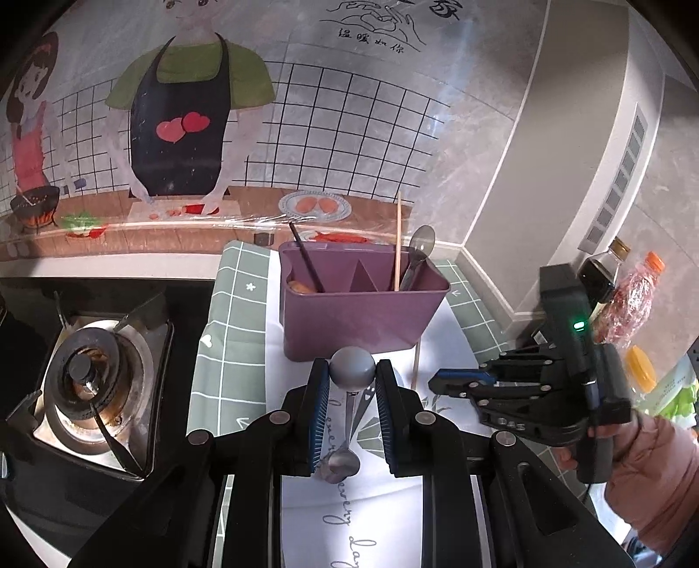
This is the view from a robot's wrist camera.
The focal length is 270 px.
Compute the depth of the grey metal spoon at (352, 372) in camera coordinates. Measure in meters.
approximately 0.108 m

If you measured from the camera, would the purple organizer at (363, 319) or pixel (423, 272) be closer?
the purple organizer at (363, 319)

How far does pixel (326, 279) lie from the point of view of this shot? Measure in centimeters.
approximately 32.3 cm

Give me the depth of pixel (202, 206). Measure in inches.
approximately 14.1 in

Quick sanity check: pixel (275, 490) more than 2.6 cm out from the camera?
yes

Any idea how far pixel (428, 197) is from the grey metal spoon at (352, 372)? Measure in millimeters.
approximately 408 mm

